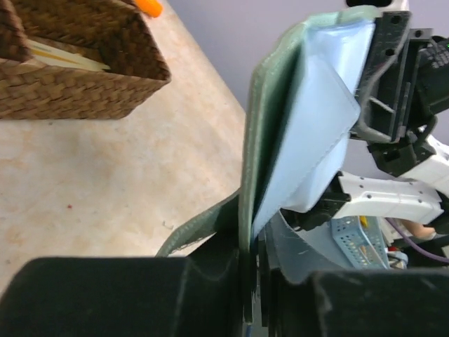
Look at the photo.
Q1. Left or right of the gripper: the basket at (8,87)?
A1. left

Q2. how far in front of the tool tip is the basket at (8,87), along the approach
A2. 9.2 cm

